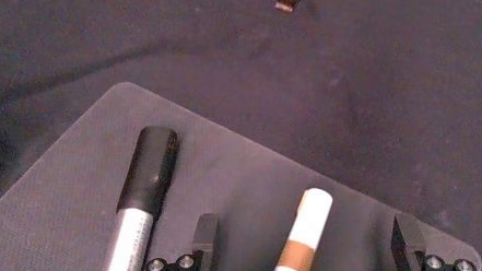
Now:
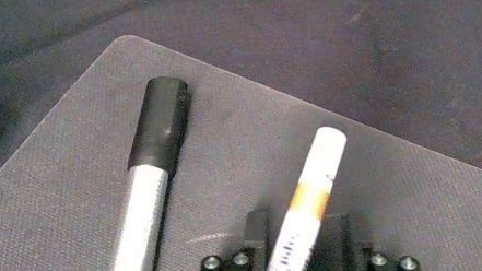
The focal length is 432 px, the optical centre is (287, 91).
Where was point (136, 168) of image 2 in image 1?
[124, 211]
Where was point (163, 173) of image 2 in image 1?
[149, 217]
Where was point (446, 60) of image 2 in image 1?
[414, 126]
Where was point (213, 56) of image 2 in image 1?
[203, 108]
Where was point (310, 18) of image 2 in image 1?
[294, 78]
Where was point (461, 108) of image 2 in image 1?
[424, 172]
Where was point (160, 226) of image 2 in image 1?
[142, 267]
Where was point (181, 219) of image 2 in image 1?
hidden
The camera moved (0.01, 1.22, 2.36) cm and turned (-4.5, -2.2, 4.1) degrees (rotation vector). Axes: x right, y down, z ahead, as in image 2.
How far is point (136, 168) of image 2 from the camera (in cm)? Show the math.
In image 1: (124, 211)
Lens distortion: small
With the camera's turn undone = (124, 211) rotated by (4.5, 2.2, -4.1) degrees = (153, 184)
Disparity in x = 153 - 136 = 17 px
Pixels from centre = 153 - 287 = -134 px
Depth = (focal length * move right - pixels from centre * move ahead) / disparity = (432 * 0.01 - (-134) * 2.36) / 17 = (4.32 - (-316.24)) / 17 = 320.56 / 17 = 18.9 cm
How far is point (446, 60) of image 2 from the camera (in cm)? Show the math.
In image 1: (414, 126)
Lens distortion: small
With the camera's turn undone = (414, 126) rotated by (4.5, 2.2, -4.1) degrees = (433, 82)
Disparity in y = 82 - 60 = 22 px
Pixels from centre = 82 - 91 = -9 px
Depth = (focal length * move down - pixels from centre * move ahead) / disparity = (432 * 1.22 - (-9) * 2.36) / 22 = (527.04 - (-21.24)) / 22 = 548.28 / 22 = 24.9 cm
